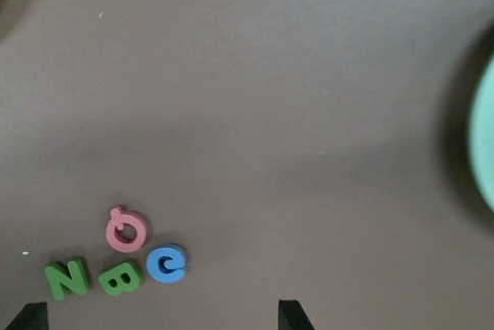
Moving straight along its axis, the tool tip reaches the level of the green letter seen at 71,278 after 16.2 centimetres.
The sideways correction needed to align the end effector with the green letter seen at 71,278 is 8.6 centimetres to the left.
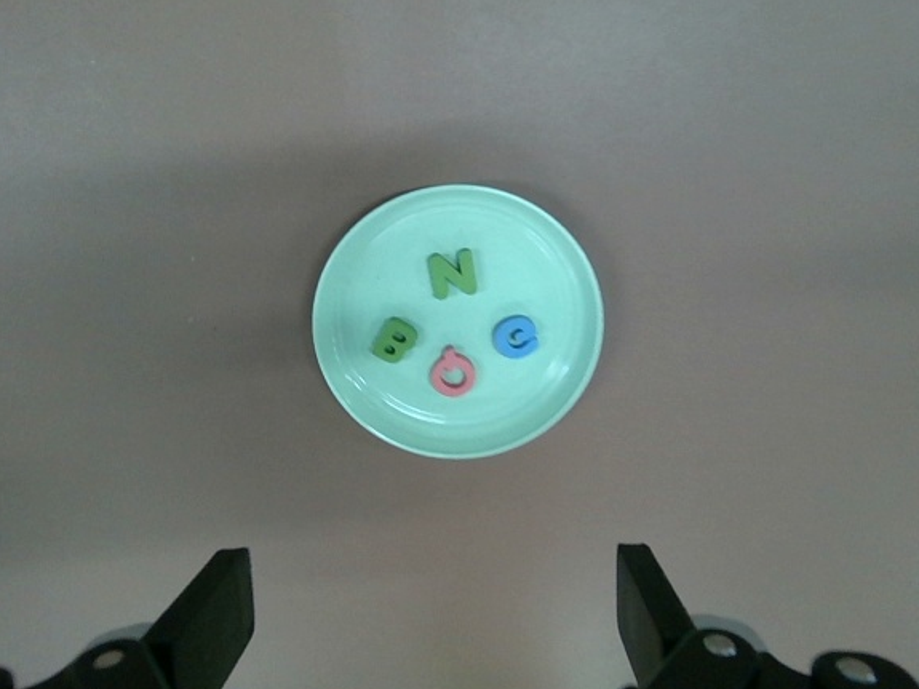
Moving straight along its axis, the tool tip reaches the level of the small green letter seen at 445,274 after 27.2 centimetres.
